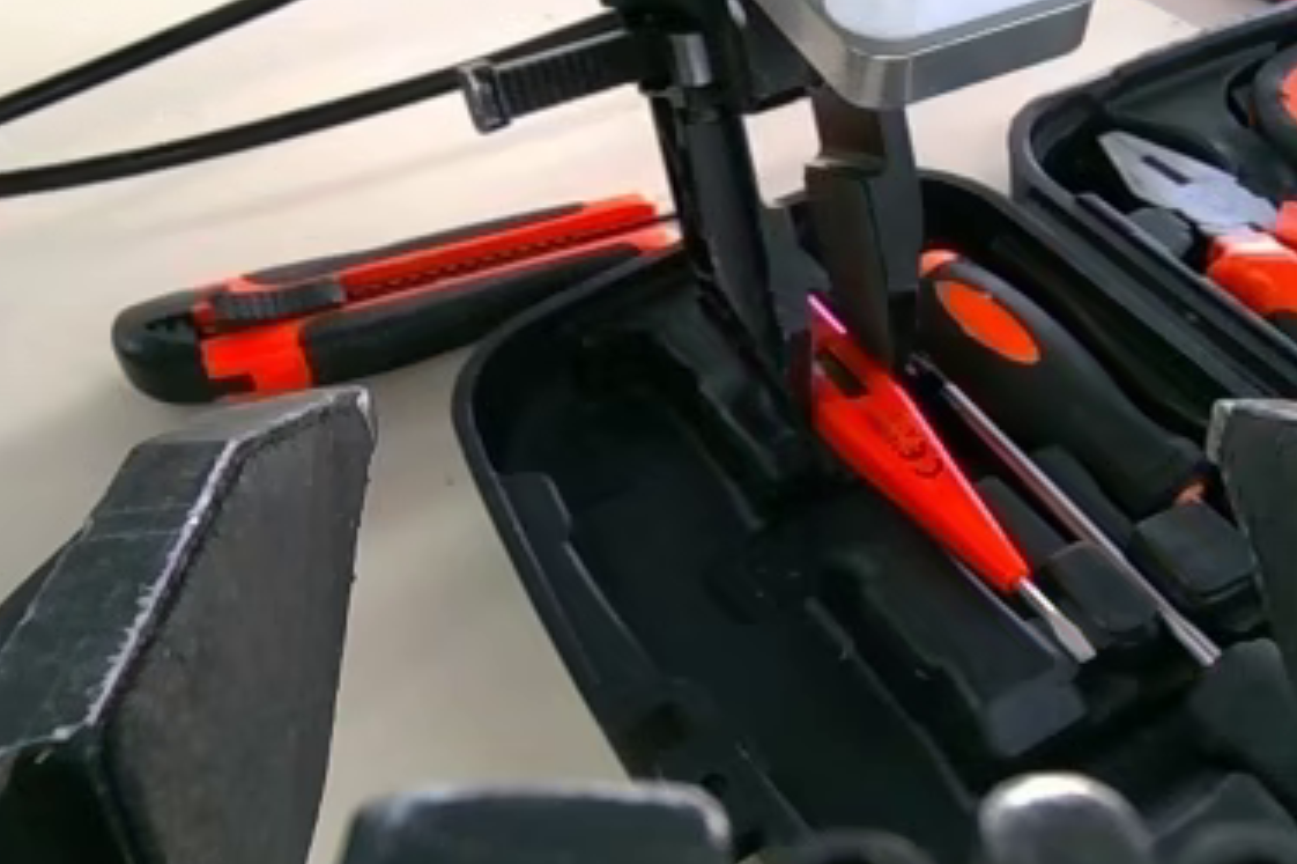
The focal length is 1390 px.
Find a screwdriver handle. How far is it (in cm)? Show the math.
Location: (993, 341)
Edge pixels: (1006, 431), (1083, 346)
Span in pixels = sqrt((1083 - 1006)**2 + (431 - 346)**2) = 115 px
Actual span ~ 2.3 cm
Depth = focal length * actual span / span in pixels = 1390 * 2.3 / 115 = 27.8 cm
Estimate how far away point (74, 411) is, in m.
0.323
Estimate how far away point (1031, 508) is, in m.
0.256
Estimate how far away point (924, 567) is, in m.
0.246
